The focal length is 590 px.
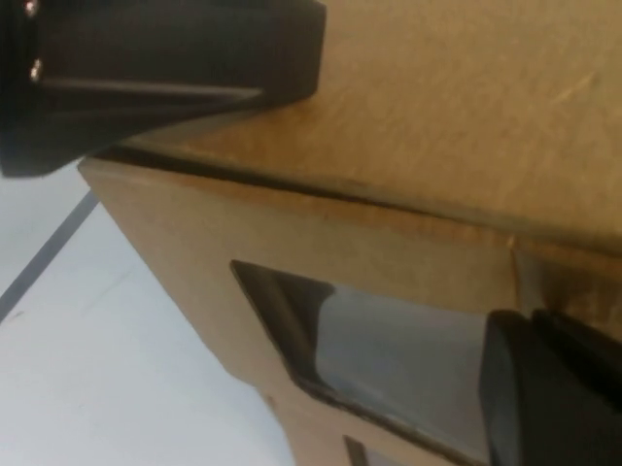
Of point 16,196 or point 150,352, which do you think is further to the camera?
point 16,196

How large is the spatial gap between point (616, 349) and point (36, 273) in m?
0.634

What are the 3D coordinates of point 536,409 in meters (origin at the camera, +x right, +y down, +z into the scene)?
(0.032, 0.023, 0.080)

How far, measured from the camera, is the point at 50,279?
62.6 centimetres

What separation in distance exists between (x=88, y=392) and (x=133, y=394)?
4.5cm

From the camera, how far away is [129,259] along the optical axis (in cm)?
61.0

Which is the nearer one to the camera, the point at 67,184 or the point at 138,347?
the point at 138,347

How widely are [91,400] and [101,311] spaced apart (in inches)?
3.95

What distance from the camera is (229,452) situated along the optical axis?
0.419 metres

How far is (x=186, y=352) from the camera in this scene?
498mm

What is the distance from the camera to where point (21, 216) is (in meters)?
0.717

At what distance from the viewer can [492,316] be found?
0.111m

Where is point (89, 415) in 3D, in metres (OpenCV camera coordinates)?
(-0.174, 0.143, 0.482)

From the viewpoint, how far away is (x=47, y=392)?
0.514m

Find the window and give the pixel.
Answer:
(389,340)

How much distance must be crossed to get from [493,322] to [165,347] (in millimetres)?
436

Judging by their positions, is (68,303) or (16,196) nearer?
(68,303)

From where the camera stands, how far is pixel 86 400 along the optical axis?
494 millimetres
